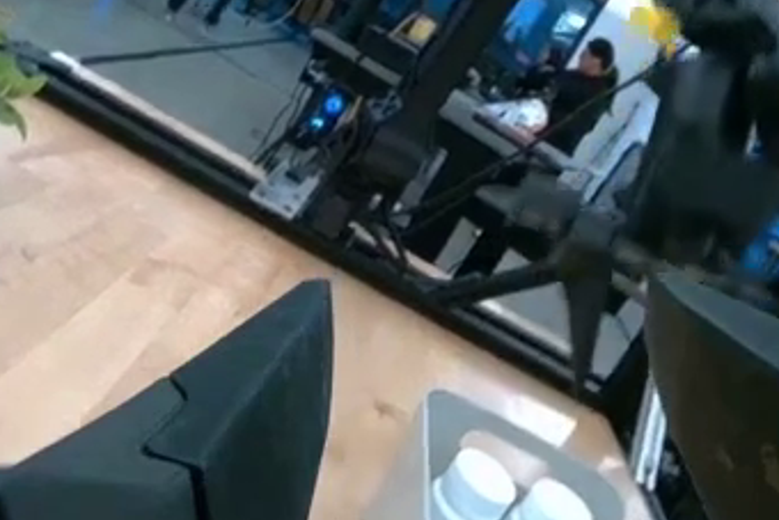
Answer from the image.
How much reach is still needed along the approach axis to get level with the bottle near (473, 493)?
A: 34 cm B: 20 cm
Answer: B
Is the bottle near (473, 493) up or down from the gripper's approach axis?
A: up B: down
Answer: B
